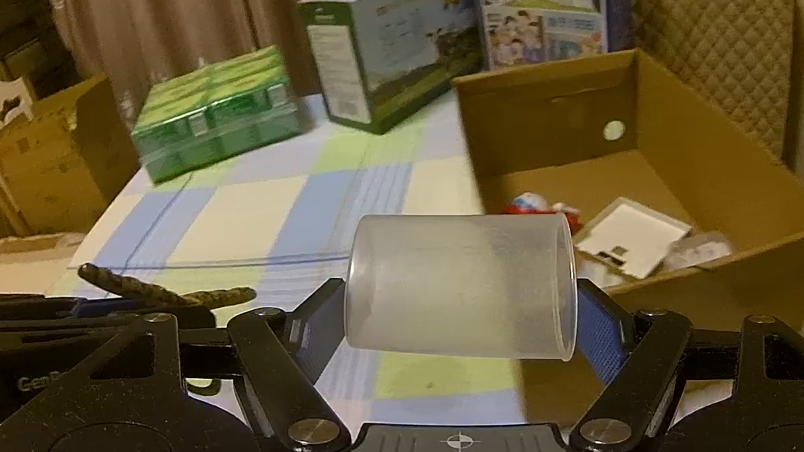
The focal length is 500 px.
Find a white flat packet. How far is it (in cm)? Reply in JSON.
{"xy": [634, 238], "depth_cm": 45.1}
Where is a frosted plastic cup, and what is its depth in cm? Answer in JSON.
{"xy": [461, 284], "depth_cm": 13.3}
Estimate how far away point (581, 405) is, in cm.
28.5
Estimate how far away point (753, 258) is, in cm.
23.7
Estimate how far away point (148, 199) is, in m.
0.658
